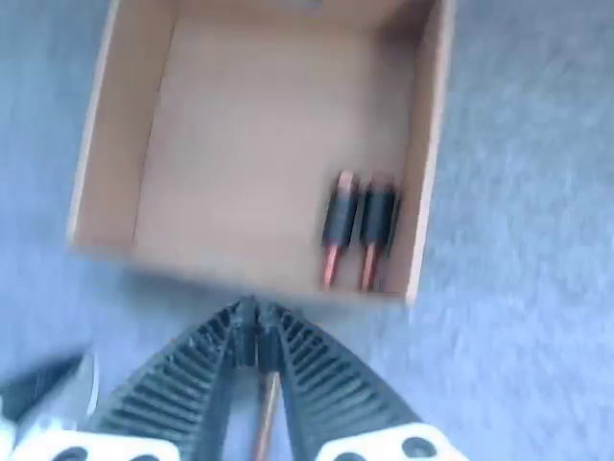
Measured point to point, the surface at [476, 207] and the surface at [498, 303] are 6.2cm apart.
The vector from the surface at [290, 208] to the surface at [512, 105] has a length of 15.9cm.
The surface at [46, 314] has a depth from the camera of 30.3cm.
